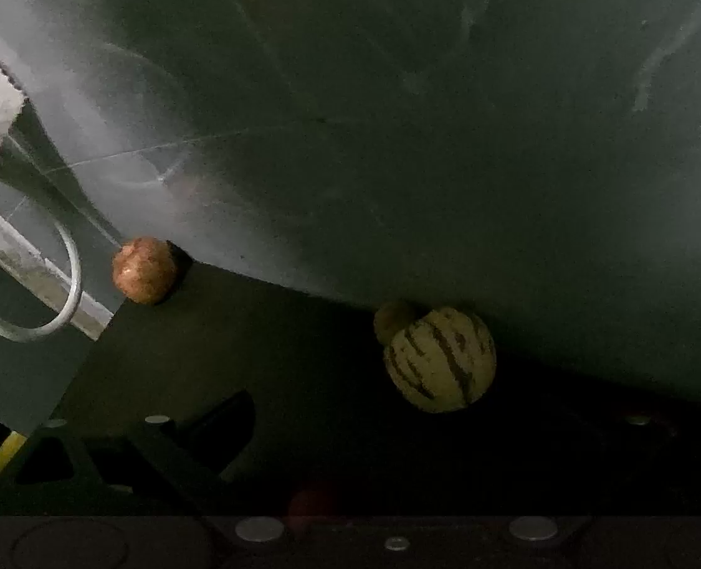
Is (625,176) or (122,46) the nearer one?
(625,176)

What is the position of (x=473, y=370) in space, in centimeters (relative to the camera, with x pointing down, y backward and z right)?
(3.8, -19.8, 5.4)

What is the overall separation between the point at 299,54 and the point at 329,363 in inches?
7.56

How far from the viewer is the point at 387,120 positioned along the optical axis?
144mm

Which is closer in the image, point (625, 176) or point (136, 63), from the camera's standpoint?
point (625, 176)

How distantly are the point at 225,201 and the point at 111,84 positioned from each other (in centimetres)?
10.3

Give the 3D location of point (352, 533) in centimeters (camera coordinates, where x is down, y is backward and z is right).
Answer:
(3.3, -5.6, 0.0)

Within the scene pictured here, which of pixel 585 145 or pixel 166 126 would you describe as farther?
pixel 166 126

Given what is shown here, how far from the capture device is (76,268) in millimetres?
572

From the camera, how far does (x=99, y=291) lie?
689 millimetres

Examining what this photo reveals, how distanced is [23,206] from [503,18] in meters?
0.702

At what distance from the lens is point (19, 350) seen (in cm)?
89.4

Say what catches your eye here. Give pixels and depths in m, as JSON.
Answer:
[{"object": "melon", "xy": [440, 360], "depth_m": 0.196}]

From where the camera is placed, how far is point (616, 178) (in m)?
0.110

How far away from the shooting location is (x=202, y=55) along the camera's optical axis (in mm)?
163

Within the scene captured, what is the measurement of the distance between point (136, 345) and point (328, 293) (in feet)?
0.720

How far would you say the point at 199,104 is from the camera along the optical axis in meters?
0.197

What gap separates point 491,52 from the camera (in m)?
0.101
